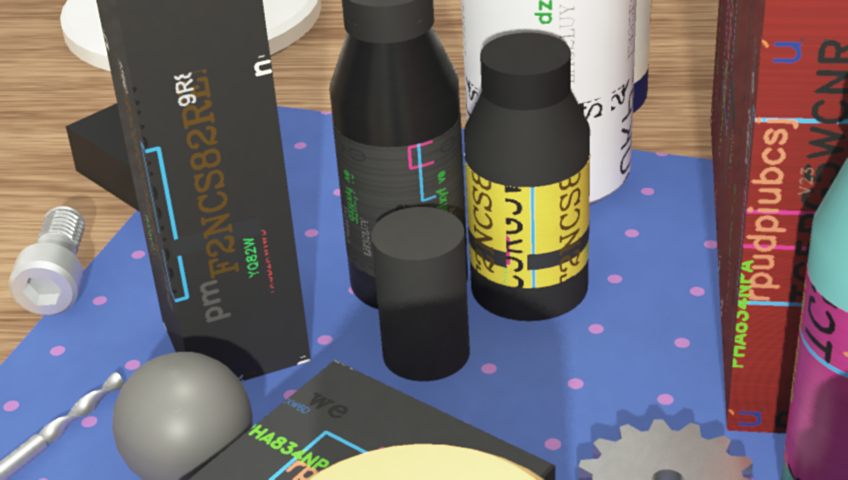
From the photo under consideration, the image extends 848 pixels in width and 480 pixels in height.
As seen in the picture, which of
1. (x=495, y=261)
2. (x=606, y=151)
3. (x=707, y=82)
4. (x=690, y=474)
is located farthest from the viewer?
(x=707, y=82)

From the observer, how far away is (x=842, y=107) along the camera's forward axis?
0.38 metres

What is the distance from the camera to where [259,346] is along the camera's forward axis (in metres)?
0.48

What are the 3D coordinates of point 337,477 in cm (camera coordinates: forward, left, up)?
(27.0, 1.7, -4.6)

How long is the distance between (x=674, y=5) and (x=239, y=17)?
0.35 m

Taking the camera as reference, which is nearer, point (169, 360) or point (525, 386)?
point (169, 360)

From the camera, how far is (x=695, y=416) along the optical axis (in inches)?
17.95

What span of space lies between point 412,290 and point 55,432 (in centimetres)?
12.6

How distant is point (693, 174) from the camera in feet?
1.88

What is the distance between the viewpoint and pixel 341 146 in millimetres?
481

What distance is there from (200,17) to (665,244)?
0.21 metres

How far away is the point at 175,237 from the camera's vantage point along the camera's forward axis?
0.44 m

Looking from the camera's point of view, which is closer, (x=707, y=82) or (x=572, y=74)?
(x=572, y=74)

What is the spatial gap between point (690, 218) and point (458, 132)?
11.6cm

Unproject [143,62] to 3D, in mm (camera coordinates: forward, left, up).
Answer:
(406, 81, 51)

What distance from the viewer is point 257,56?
419 mm

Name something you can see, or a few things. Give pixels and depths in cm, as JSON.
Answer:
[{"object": "bottle", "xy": [527, 181], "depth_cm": 46.7}, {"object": "bolt", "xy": [50, 265], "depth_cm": 50.6}]

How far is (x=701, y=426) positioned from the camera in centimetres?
45.2
